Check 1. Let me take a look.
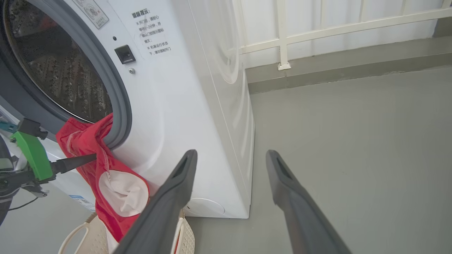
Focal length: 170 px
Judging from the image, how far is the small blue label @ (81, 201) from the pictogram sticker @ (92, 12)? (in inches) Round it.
Looks like 23 in.

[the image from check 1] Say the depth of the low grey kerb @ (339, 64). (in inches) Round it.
I'd say 32 in.

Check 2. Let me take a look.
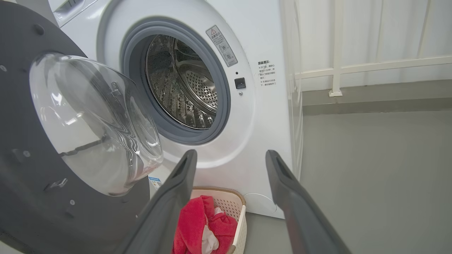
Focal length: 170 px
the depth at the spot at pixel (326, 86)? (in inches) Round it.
Its depth is about 39 in.

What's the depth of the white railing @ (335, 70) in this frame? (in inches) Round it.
Its depth is about 35 in.

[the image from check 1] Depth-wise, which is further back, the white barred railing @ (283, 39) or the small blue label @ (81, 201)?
I'd go with the white barred railing.

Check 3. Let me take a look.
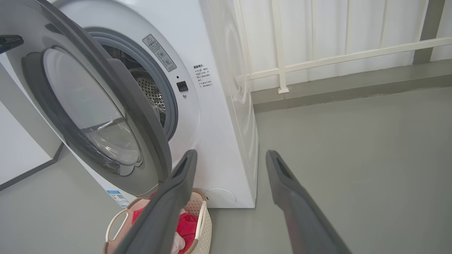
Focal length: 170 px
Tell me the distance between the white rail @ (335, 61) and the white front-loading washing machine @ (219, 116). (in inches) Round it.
Just about 36 in.

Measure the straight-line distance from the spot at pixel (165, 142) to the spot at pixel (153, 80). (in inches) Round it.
Somewhere around 8 in.

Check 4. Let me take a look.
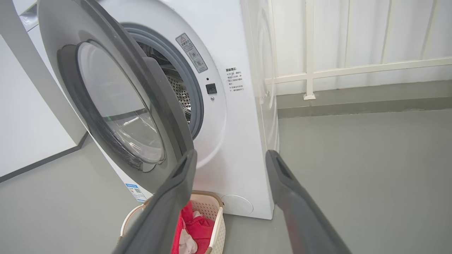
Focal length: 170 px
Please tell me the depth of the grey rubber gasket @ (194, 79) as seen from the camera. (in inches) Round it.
The depth is 15 in.

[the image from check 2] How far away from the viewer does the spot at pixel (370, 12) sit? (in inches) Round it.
I'd estimate 29 in.

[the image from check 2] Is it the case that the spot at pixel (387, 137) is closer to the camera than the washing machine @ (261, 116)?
nope

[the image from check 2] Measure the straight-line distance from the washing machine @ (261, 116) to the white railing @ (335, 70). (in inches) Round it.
Around 31 in, point to point.

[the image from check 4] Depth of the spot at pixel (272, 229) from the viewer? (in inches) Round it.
It's 20 in away.

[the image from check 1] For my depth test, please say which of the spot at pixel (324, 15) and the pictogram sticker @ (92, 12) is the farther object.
The spot at pixel (324, 15) is more distant.

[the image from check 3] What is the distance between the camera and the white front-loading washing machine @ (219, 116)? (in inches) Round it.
Estimated at 15 in.

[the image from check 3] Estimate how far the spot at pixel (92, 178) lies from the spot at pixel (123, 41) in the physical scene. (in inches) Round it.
About 38 in, straight-line.

